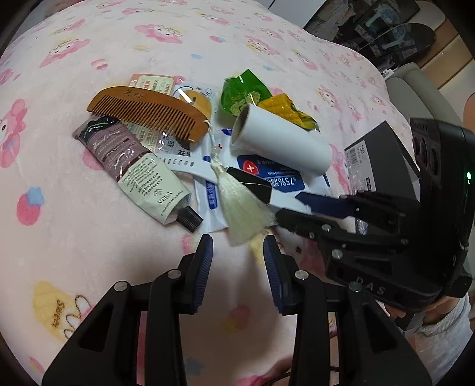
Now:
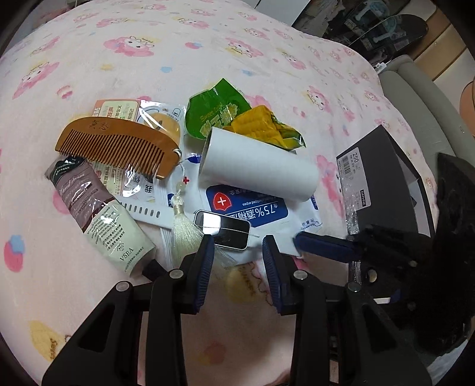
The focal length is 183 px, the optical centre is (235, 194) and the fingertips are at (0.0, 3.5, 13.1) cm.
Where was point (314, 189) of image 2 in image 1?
[328, 167]
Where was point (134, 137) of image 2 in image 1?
[167, 106]
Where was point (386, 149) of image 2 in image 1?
[391, 144]
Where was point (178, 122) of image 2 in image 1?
[210, 100]
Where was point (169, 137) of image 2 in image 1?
[201, 111]
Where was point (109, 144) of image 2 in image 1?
[143, 110]
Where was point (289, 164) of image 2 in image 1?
[310, 142]
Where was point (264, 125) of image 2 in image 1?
[287, 109]
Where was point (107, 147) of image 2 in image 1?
[141, 112]
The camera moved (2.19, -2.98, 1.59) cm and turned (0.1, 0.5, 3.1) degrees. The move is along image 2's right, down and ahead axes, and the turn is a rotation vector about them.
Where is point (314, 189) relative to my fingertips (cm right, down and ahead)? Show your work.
In image 1: (328, 167)
Lens distortion: too large to triangulate
Depth by eye: about 15.0 cm
Right of the camera: about 6.9 cm
Down from the camera: about -0.4 cm
From the fingertips = (right, down, depth) - fingertips = (6.9, -0.4, 15.0) - (0.0, 3.5, 13.1) = (6.9, -3.9, 1.9) cm
Between the fingers? no
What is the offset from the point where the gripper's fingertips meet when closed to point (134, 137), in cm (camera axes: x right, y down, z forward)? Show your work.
In image 1: (167, 106)
Lens distortion: too large to triangulate
Depth by eye: about 12.7 cm
Right of the camera: about -8.2 cm
Down from the camera: about -4.6 cm
From the fingertips = (right, down, depth) - fingertips = (-8.2, -4.6, 12.7) - (0.0, 3.5, 13.1) = (-8.2, -8.1, -0.4) cm
Between the fingers? no
